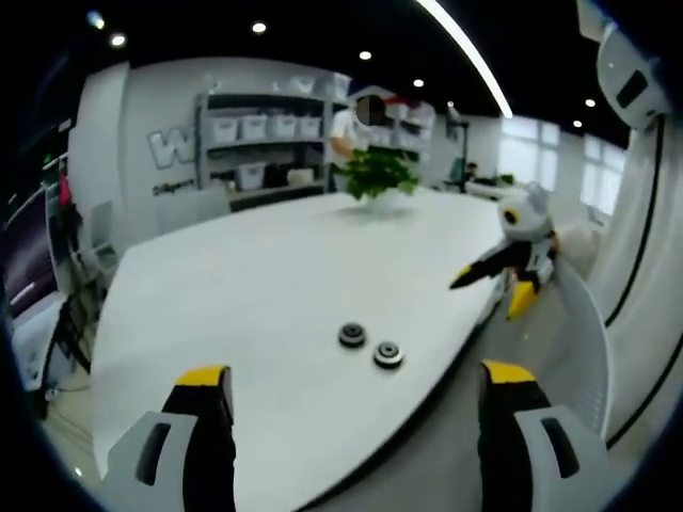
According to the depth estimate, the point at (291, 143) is 264.9 centimeters from the camera.
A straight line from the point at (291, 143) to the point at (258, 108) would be 69.0 centimeters long.
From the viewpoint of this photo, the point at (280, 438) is 19.0 centimeters away.
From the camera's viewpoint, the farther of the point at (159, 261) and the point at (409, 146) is the point at (409, 146).
